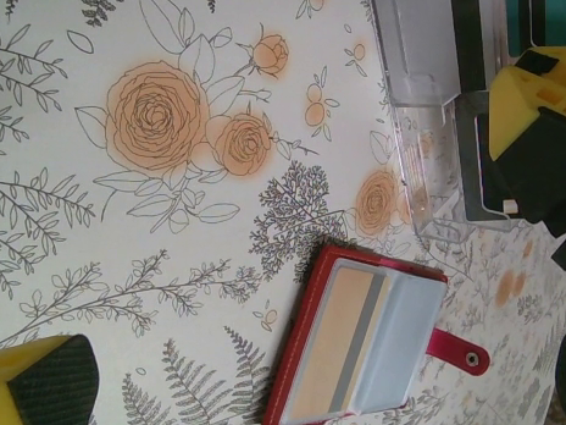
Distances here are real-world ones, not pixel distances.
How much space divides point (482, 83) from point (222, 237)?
0.153m

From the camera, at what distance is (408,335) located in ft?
1.067

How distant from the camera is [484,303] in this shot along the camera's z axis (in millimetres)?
434

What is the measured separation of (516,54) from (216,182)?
0.570 ft

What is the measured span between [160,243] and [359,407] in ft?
0.618

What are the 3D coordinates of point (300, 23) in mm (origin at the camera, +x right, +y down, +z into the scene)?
(8, -83, 204)

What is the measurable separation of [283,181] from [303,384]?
0.114 metres

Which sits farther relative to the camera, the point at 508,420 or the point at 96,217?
the point at 508,420

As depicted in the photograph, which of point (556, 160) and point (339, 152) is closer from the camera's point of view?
point (556, 160)

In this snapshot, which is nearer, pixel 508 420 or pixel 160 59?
pixel 160 59

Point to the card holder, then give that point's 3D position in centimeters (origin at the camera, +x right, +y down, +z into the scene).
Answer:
[355,338], at (4.3, 7.5, 28.4)

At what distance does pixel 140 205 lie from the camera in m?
0.179

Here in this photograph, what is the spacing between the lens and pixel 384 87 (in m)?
0.255

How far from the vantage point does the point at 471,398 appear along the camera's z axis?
0.473 meters

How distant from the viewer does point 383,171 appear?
27.5cm

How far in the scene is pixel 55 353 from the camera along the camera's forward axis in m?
0.086

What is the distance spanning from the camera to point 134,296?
7.36 inches

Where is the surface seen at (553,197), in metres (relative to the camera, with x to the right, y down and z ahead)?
(0.114, -0.006, 0.192)

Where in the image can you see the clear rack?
[422,97]
